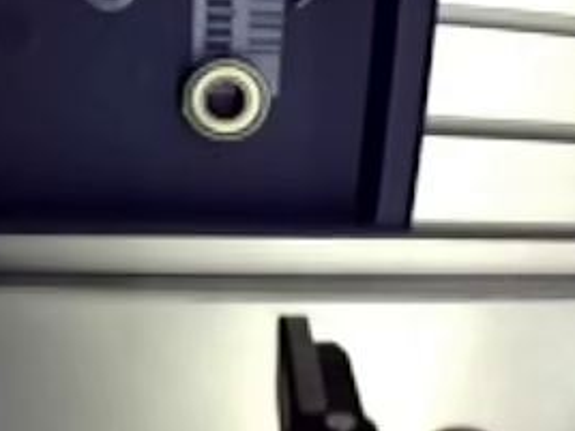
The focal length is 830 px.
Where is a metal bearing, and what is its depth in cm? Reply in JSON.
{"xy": [226, 82], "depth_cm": 33.1}
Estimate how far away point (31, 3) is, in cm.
31.6
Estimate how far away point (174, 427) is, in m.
0.40
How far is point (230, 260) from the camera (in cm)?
37.4
